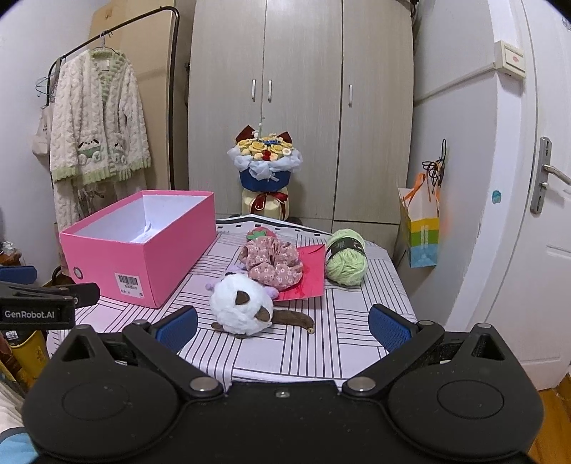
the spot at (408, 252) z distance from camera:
0.90m
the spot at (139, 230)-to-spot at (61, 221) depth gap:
0.28m
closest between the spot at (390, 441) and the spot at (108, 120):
the spot at (390, 441)
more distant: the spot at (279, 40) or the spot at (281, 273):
the spot at (279, 40)
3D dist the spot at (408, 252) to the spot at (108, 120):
1.41m
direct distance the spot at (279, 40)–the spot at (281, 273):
1.11m
